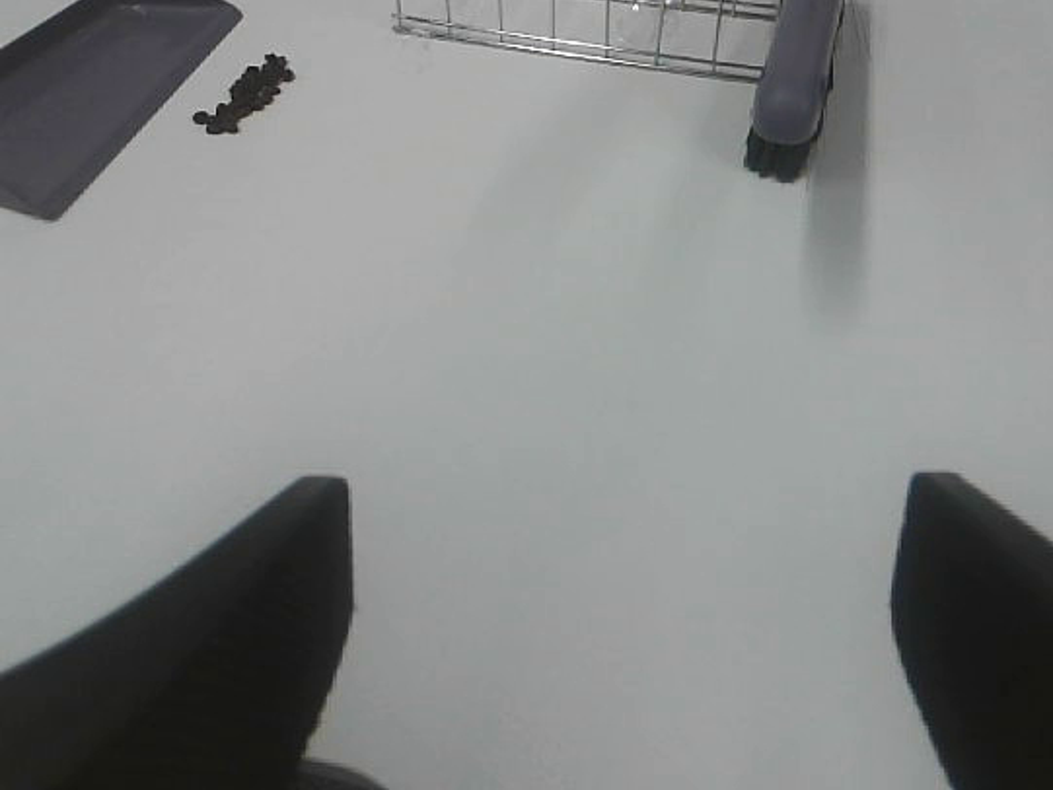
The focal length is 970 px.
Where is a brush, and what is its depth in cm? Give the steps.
Position in the image: (798, 32)
Endpoints: (775, 28), (834, 41)
Apparent size = √((834 − 775)² + (41 − 28)²) = 60 px
Physical size ≈ 3.2 cm
Depth = focal length × physical size / apparent size = 970 × 3.2 / 60 = 51.7 cm
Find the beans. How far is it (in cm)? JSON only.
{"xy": [246, 94], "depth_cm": 60.0}
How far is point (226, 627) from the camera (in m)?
0.086
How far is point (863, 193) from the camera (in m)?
0.553
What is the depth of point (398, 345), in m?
0.464
